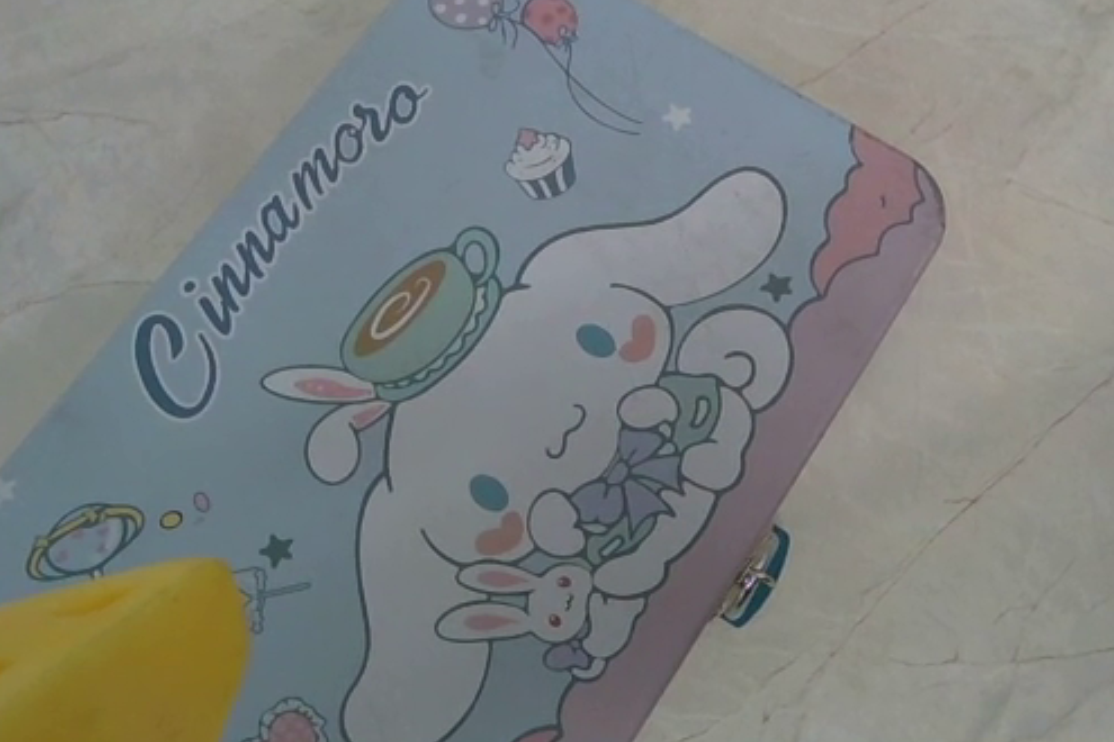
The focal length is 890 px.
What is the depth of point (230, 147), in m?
0.272
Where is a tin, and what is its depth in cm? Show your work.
Position in the image: (311, 228)
Opposite edges: (227, 205), (715, 615)
Span in the image = √((715 - 227)² + (615 - 205)²) = 637 px
True span ≈ 12.8 cm
Distance from the camera = focal length × true span / span in the image = 890 × 12.8 / 637 = 17.9 cm
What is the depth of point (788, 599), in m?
0.227
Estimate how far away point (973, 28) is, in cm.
27.2
